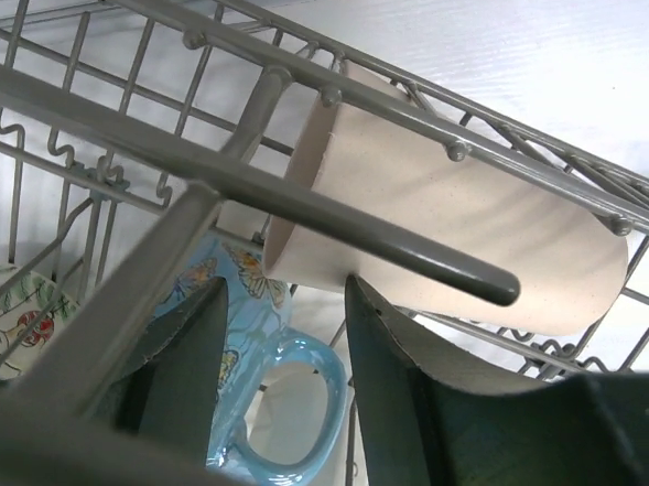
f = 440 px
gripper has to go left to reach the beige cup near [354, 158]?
no
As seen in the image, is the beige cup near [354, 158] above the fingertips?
yes
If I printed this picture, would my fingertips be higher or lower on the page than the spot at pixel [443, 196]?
lower
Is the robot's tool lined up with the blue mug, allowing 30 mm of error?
no
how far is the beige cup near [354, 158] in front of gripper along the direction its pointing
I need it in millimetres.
17
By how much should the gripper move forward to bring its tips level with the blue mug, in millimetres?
9
